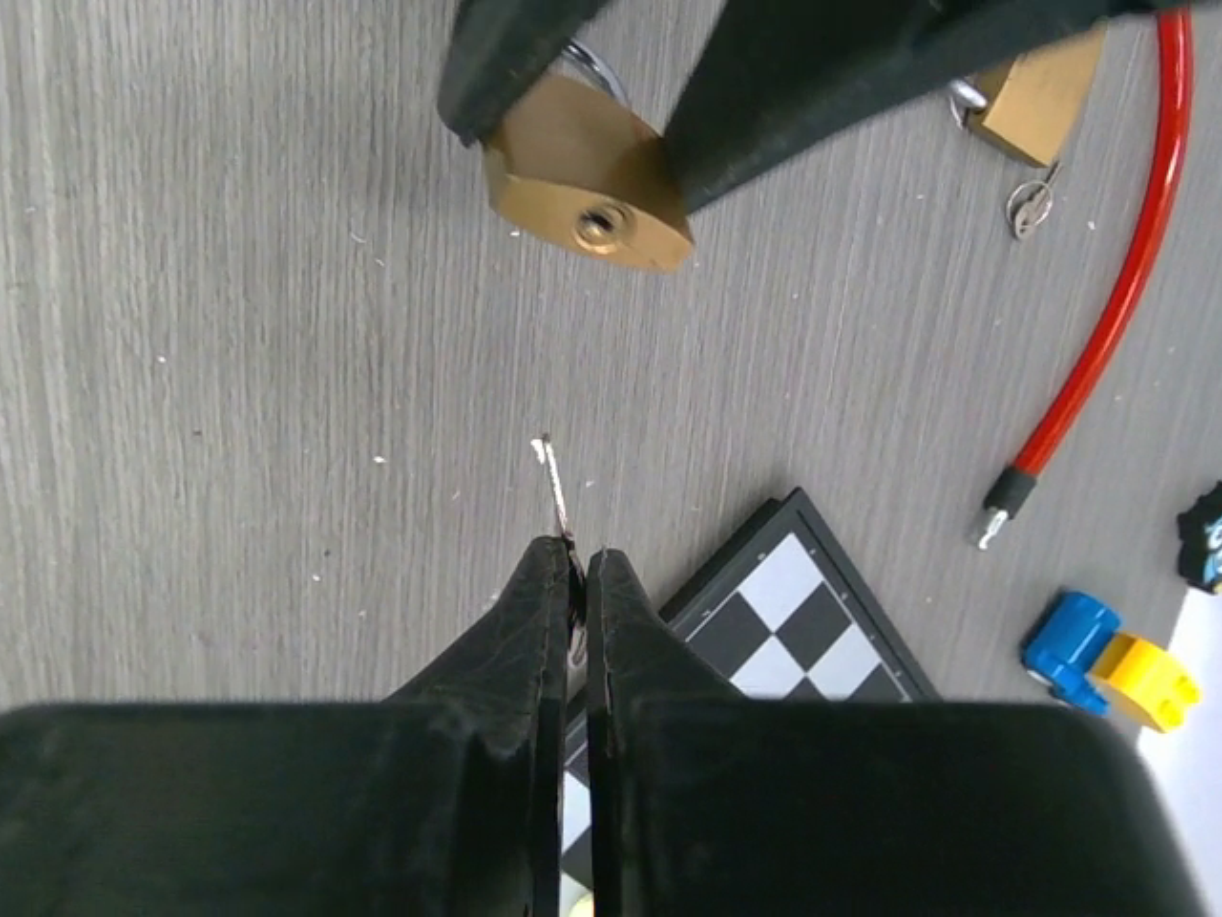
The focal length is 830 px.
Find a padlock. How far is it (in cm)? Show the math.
Position in the image: (577, 172)
Endpoints: (499, 129), (685, 222)
Span in the image = sqrt((685 - 499)^2 + (222 - 129)^2) = 208 px
Real span: about 3.5 cm
Depth = focal length * real span / span in the image = 830 * 3.5 / 208 = 14.0 cm
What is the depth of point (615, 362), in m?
0.331
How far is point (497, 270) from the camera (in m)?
0.299
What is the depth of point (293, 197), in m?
0.263
